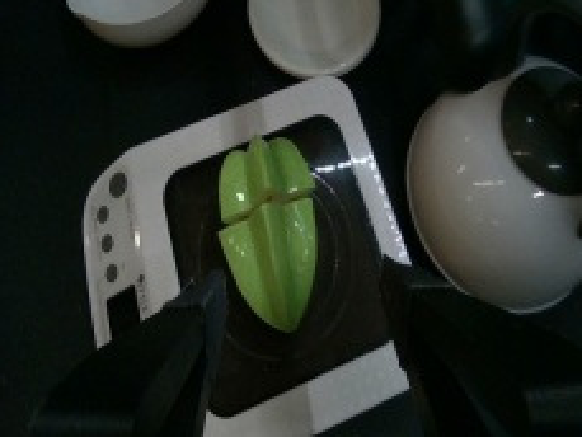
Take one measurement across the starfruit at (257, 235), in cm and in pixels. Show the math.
Physical size ≈ 5.0 cm
Opposite edges: (219, 235), (316, 235)
Size in pixels = 316 − 219 = 97 px
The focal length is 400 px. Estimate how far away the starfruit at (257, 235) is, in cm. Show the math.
Distance from the camera = focal length × physical size ÷ size in pixels = 400 × 5.0 ÷ 97 = 20.6 cm
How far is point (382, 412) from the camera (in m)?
0.232
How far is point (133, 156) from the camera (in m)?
0.252
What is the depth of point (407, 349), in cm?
12.4
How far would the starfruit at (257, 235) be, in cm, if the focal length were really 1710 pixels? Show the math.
Distance from the camera = focal length × physical size ÷ size in pixels = 1710 × 5.0 ÷ 97 = 88.1 cm
